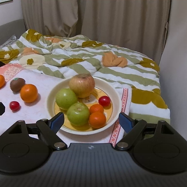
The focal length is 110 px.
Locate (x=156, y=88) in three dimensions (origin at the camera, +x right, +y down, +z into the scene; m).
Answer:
(0.412, -0.032, 0.621)

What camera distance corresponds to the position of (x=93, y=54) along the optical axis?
0.935 m

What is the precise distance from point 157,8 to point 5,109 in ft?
4.975

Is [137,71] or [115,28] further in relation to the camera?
[115,28]

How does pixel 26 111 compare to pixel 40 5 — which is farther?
pixel 40 5

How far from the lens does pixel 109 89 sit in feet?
1.054

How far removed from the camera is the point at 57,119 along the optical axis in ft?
0.359

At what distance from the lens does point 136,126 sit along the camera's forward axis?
0.083 meters

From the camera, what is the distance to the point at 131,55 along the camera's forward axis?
99.7 centimetres

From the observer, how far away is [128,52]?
107.1 cm

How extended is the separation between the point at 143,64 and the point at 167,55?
1.150 feet

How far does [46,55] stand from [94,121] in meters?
0.957

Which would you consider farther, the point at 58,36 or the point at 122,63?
the point at 58,36

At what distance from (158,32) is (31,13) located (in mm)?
1889

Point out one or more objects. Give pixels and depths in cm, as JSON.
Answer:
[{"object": "cream plate", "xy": [116, 92], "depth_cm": 30.1}, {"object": "cherry tomato", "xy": [104, 101], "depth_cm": 28.4}, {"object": "yellow-red apple", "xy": [82, 85], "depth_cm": 27.3}]

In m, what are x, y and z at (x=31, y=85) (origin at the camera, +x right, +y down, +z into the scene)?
(-0.186, -0.022, 0.283)

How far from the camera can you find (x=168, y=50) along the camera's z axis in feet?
2.736

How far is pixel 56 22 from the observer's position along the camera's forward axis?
1178mm
